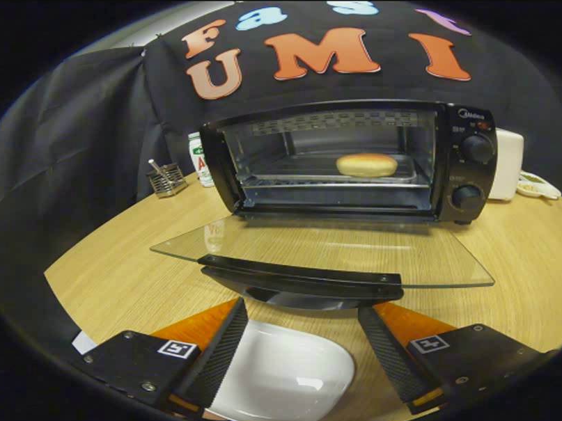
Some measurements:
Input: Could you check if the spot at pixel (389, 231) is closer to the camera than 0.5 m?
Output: Yes.
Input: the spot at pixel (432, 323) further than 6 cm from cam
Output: Yes.
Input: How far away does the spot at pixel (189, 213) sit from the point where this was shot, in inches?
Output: Approx. 19.6 in.
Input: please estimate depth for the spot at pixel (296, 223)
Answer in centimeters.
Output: Approx. 33.8 cm.
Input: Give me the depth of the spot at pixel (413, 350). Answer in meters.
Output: Approx. 0.060 m.
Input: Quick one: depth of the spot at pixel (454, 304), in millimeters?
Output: Approx. 144 mm.
